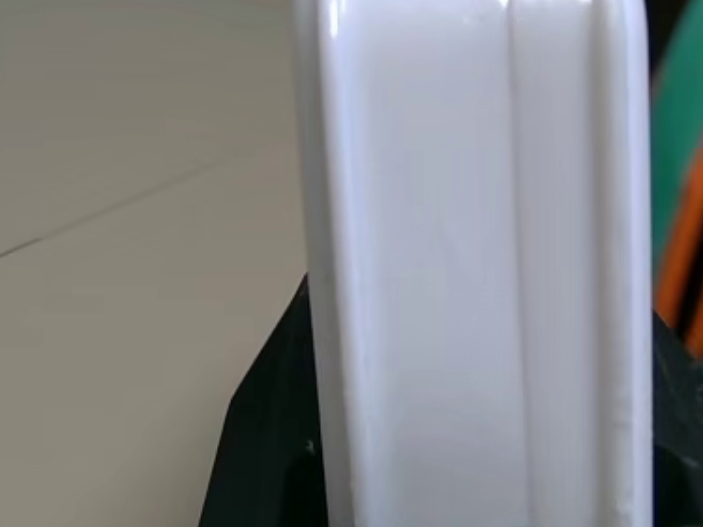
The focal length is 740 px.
Query: What depth does the camera see the spot at pixel <518, 299> at in millimeters? Answer in JSON.
Result: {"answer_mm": 65}
Query: What is the distance between the camera and the spot at pixel <323, 30> in millimeters? Answer in JSON.
Result: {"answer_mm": 63}
Query: From the camera's point of view, which is nearer: the spot at pixel <216, 404> or the spot at pixel <683, 428>? Answer in JSON.
Result: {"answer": "spot at pixel <683, 428>"}
Query: Depth reading at the spot at pixel <415, 289> in millimeters? Answer in JSON.
Result: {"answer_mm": 65}
Query: What is the direct line distance between the spot at pixel <323, 30> and the spot at pixel <679, 402> in millimeters? Answer in JSON.
Result: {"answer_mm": 53}
Query: Tell me the distance from the viewpoint to the spot at pixel <679, 402>. [millimeters] Answer in JSON.
Result: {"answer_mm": 77}
Query: Distance, the spot at pixel <557, 164> to the spot at pixel <518, 299> in millimeters? Answer in JSON.
Result: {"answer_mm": 12}
Query: Say how far the spot at pixel <216, 404> is from the spot at pixel <683, 428>. [millimeters] Answer in JSON.
Result: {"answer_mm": 302}
